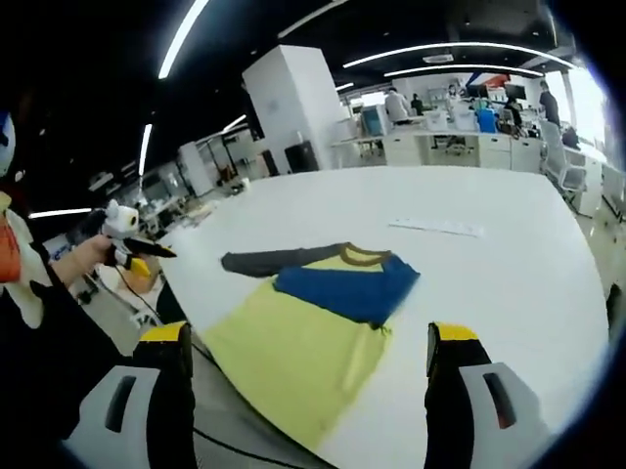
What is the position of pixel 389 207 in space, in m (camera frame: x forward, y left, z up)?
(0.685, -0.281, 0.097)

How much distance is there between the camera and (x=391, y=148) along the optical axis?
2.174 metres

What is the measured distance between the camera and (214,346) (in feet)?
1.274

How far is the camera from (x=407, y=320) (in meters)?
0.319

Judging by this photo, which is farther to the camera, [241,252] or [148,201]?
[148,201]

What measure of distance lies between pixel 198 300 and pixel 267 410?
17.12 inches

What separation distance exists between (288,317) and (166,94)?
458.5 centimetres

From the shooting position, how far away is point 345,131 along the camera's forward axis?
8.237ft

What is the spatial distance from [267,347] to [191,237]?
101.2cm

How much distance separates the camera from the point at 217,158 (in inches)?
220.15

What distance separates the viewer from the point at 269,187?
4.914 ft

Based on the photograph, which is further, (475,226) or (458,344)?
(475,226)

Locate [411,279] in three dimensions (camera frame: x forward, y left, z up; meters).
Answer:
(0.388, -0.212, -0.093)

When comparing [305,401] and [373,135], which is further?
[373,135]

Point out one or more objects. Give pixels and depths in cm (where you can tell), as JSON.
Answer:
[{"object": "blue band", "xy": [342, 288]}, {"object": "thin pale strip", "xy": [435, 227], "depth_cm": 50.8}, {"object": "long-sleeved shirt", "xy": [293, 337], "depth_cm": 36.8}, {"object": "white round table", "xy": [489, 283]}]

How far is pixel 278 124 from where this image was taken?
9.824 ft

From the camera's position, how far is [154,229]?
431.5cm

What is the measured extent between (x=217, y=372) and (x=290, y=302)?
0.236 meters
